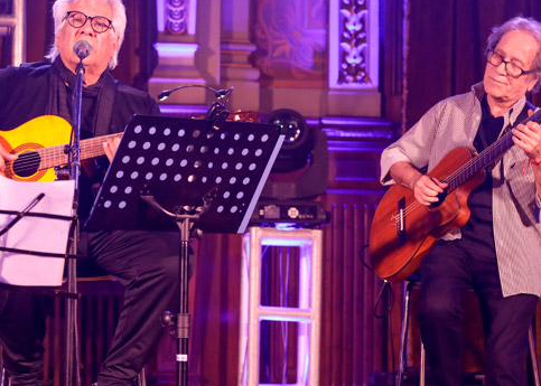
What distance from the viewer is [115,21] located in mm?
6857

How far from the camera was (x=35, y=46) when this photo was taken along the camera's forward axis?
8.41 metres

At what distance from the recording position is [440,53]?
870 cm

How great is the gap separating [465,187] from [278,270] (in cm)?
222

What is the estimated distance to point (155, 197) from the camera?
5.29m

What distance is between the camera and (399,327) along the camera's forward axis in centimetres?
875

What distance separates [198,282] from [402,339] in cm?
179

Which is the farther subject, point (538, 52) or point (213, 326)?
point (213, 326)

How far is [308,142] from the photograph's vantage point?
775 centimetres

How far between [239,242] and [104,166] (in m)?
2.20

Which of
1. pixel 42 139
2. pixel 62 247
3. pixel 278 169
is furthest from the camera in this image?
pixel 278 169

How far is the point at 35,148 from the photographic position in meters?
6.42

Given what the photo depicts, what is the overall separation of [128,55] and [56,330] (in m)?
1.31

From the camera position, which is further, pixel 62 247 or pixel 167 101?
pixel 167 101

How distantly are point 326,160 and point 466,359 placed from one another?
1255 millimetres

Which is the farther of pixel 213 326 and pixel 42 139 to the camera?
pixel 213 326

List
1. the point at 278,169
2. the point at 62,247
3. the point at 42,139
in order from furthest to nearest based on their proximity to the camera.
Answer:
1. the point at 278,169
2. the point at 42,139
3. the point at 62,247

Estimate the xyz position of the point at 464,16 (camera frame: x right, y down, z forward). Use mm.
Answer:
(904, -826, 8754)

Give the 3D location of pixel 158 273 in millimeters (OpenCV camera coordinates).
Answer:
(-363, 262, 6054)

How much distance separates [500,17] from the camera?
8.72m

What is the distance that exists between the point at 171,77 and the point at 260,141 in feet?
11.1

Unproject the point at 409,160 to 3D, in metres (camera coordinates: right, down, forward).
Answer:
(0.54, -0.13, 7.25)

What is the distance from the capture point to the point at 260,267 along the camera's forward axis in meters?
7.49
